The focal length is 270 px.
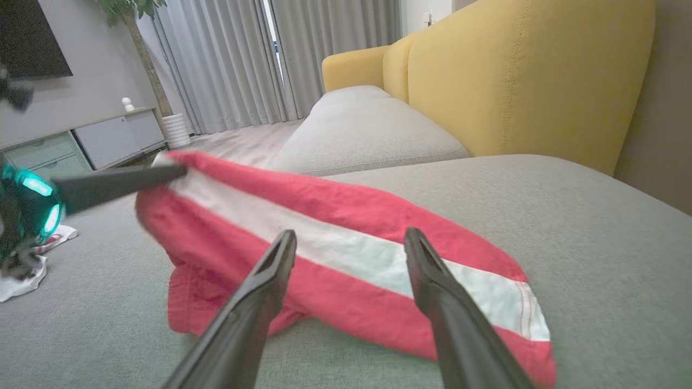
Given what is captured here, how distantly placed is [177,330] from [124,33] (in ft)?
13.014

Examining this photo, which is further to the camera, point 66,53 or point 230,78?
point 230,78

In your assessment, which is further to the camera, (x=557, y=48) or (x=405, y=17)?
(x=405, y=17)

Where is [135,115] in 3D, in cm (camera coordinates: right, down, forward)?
(-194.6, -92.9, 240.5)

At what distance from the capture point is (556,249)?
0.793 feet

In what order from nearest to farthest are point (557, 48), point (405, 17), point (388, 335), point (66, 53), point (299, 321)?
point (388, 335)
point (299, 321)
point (557, 48)
point (66, 53)
point (405, 17)

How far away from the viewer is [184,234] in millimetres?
202

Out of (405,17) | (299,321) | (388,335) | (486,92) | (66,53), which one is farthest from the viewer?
(405,17)

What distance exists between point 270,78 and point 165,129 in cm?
144.3

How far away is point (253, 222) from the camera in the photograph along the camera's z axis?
21.0 cm

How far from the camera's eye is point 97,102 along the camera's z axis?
239.1 centimetres

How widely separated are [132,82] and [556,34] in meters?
3.743

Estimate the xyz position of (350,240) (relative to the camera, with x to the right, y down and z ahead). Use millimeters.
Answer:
(4, 19, 213)

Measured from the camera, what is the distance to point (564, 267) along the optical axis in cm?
22.3

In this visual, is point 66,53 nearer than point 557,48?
No

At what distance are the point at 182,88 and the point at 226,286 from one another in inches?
169.30

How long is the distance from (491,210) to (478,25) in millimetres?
571

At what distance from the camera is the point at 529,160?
1.483 feet

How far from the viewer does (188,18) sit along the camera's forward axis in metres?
3.155

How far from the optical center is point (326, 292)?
0.197 meters

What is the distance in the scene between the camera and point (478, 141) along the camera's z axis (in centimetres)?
66.9

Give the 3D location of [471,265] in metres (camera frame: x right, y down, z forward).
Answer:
(0.101, 0.040, 0.214)

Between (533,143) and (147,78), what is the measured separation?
154.80 inches
